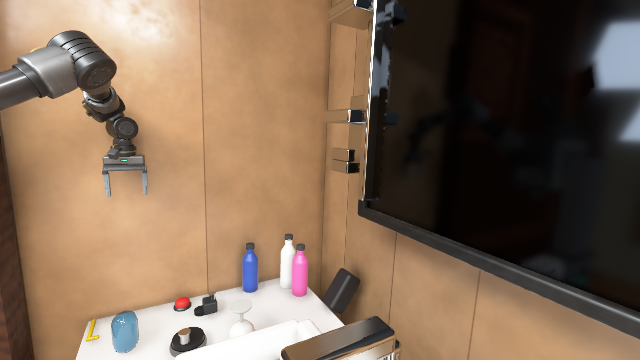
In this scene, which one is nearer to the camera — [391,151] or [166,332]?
[391,151]

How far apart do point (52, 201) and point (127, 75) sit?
470 mm

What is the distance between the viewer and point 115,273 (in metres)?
1.043

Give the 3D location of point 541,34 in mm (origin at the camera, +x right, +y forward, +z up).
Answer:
(367, 481, 241)

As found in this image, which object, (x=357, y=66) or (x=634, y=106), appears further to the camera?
(x=357, y=66)

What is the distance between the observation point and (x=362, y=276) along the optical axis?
3.890 feet

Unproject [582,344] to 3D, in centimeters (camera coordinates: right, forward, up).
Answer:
(51.6, 56.9, -32.3)

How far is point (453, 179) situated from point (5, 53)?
1.252 metres

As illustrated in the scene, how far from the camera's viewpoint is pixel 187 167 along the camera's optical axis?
1103mm

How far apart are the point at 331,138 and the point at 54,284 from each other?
45.03 inches

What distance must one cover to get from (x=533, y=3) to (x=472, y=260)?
0.475 meters

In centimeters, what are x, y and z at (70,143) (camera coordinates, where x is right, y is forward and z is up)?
(-79.5, 92.3, 11.6)

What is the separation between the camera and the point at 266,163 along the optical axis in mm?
1254

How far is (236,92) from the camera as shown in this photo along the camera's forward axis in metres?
1.146

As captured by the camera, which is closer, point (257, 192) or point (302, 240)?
point (257, 192)

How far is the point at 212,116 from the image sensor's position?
1117mm

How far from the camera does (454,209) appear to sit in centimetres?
63.8

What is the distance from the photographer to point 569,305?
1.487ft

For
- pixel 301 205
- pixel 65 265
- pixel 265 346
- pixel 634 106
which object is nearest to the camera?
pixel 634 106

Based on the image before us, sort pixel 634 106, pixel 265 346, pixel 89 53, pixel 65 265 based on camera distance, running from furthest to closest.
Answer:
pixel 65 265
pixel 265 346
pixel 89 53
pixel 634 106

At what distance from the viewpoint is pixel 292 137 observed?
129.4 cm

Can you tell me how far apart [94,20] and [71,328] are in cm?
102.9

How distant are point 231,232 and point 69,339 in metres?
0.636
